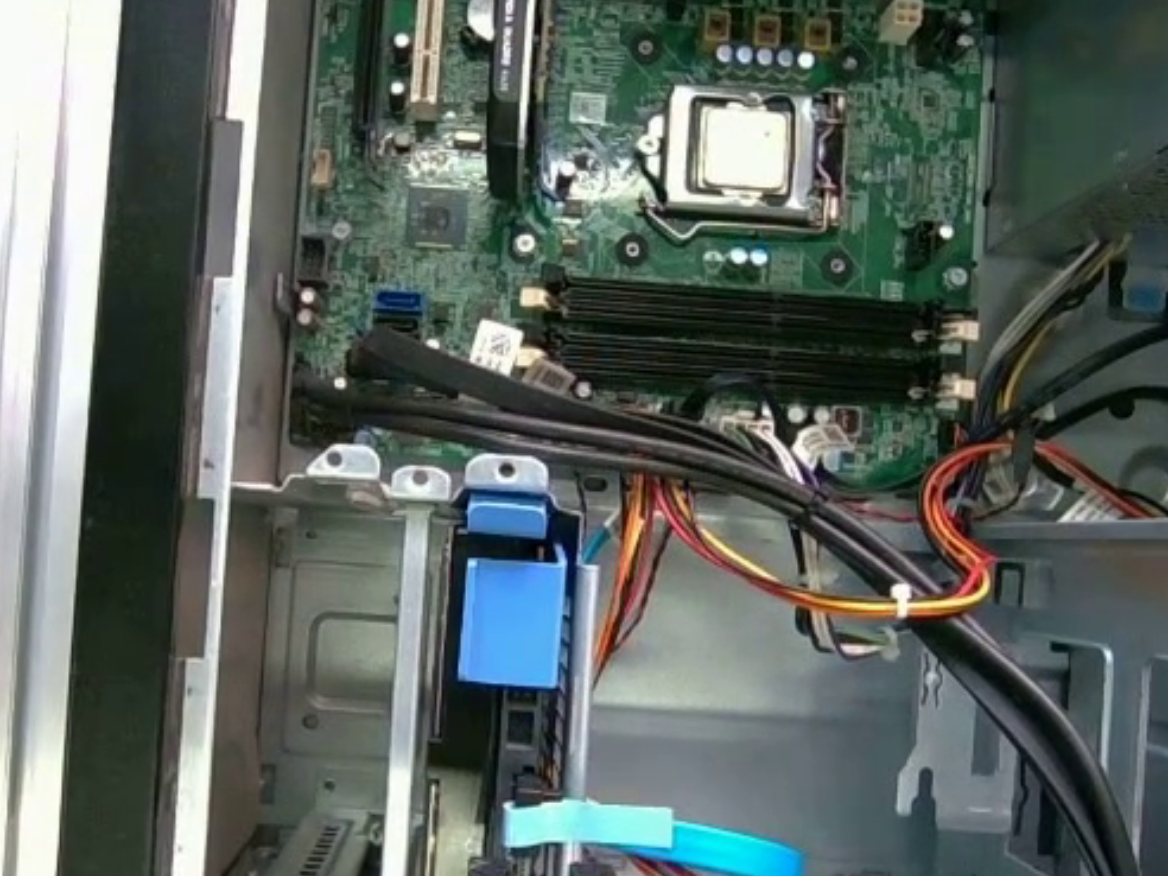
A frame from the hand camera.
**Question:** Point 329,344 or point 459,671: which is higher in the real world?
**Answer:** point 459,671

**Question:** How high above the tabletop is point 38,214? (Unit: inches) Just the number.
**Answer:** 0.0

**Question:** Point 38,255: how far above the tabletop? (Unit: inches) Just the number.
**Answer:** 0.0

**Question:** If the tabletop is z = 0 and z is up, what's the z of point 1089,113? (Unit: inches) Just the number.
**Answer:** 2.5

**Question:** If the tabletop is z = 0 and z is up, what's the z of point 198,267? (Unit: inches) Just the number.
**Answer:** 6.8

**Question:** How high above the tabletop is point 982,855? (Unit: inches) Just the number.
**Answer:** 1.6

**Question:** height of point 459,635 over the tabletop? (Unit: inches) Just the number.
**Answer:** 6.1

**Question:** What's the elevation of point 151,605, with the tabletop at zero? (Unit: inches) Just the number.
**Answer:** 6.9

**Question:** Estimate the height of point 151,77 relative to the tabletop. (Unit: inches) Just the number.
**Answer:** 6.9

